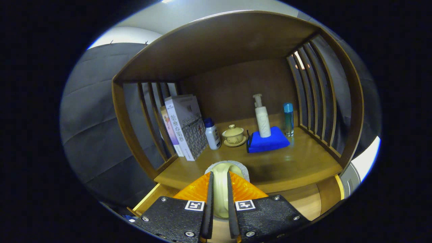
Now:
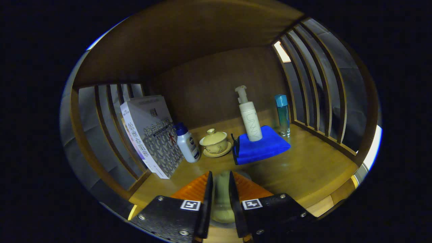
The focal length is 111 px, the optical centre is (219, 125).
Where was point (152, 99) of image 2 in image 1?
[188, 97]
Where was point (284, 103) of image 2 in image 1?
[290, 110]
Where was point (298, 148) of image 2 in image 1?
[296, 145]
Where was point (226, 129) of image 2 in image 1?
[243, 125]
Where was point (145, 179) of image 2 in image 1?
[173, 161]
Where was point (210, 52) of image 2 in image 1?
[234, 62]
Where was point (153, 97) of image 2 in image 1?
[188, 96]
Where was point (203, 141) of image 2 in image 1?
[225, 133]
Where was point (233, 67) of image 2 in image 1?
[252, 76]
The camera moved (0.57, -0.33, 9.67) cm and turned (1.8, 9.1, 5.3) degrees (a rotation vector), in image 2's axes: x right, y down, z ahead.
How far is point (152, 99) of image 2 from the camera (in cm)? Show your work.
Match in image 1: (188, 97)
Lens distortion: too large to triangulate
Estimated depth ≈ 27.0 cm
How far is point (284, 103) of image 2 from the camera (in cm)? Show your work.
Match in image 1: (290, 110)
Lens distortion: too large to triangulate
Estimated depth ≈ 25.8 cm
